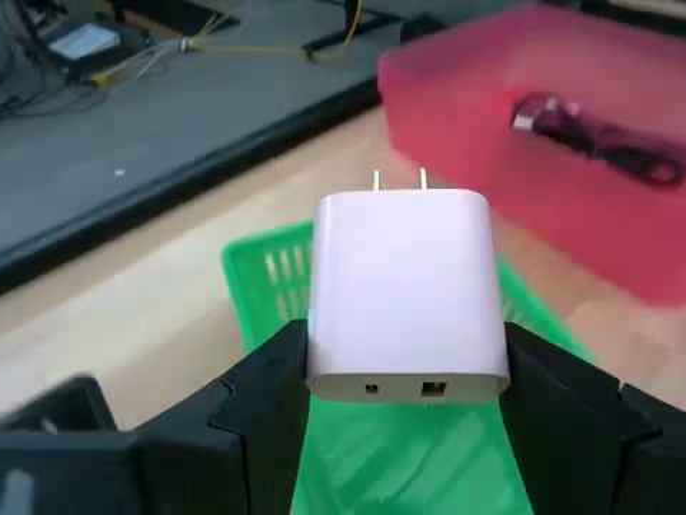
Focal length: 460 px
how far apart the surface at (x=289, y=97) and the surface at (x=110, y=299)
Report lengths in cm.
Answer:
~213 centimetres
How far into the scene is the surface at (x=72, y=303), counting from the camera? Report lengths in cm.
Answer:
~26 centimetres
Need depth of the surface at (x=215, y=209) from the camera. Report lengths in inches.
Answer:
~13 inches
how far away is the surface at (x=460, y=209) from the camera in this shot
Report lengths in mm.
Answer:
~101 millimetres
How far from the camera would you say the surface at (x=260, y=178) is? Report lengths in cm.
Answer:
~35 centimetres
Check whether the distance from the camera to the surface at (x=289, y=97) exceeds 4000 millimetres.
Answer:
nope
